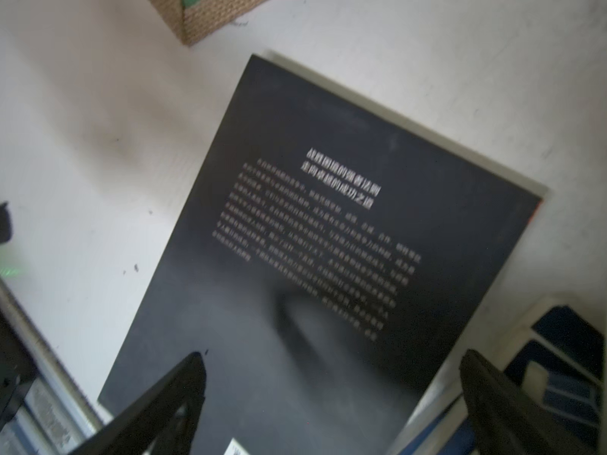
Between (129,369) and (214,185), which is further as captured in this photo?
(129,369)

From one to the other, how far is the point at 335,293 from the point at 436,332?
4.6 centimetres

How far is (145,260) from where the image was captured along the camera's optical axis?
178 millimetres

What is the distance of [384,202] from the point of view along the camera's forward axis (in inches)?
4.44

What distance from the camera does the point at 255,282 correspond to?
137mm

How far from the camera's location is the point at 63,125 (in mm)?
204

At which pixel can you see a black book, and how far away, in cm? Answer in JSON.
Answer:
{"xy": [352, 131], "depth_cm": 11.7}

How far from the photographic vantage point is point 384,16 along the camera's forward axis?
12.2cm

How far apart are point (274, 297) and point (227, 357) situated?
4.3cm

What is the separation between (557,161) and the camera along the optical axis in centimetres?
9.9

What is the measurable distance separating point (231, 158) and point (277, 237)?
4.8cm

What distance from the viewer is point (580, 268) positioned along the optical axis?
0.315 ft

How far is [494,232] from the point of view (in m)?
0.097

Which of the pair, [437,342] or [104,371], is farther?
[104,371]

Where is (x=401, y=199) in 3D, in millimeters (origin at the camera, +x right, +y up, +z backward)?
(44, 12, -110)

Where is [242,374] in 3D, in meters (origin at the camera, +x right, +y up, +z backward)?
(-0.031, -0.072, -0.140)

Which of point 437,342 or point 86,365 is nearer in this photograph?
point 437,342

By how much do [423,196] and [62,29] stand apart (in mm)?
278
